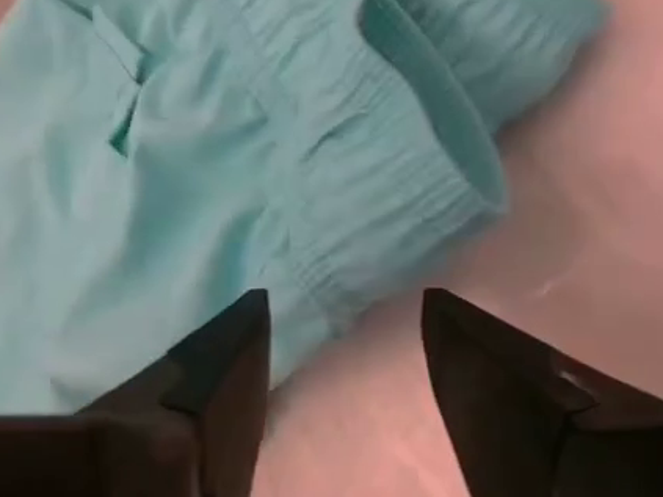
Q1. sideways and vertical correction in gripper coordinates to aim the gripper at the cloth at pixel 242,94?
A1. Left by 30 mm / up by 38 mm

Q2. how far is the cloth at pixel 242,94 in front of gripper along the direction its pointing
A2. 85 mm

